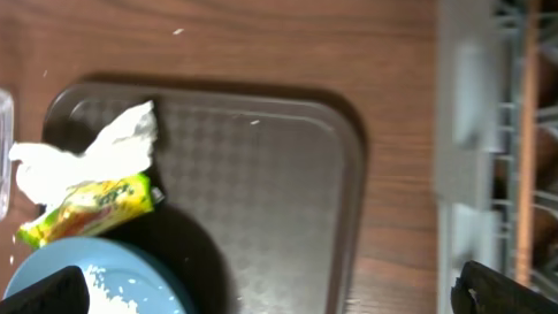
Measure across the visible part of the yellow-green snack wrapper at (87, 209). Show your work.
Real span: about 12.1 cm
Edges: (23, 224), (151, 195)
Span in pixels = sqrt((151 - 23)^2 + (224 - 195)^2) = 131 px
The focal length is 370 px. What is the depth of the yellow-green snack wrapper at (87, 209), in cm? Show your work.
Depth = focal length * real span / span in pixels = 370 * 12.1 / 131 = 34.2 cm
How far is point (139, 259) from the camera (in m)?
0.294
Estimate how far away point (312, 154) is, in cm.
30.5
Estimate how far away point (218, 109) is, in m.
0.325
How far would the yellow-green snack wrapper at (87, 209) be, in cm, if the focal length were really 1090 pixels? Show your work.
Depth = focal length * real span / span in pixels = 1090 * 12.1 / 131 = 100.7 cm
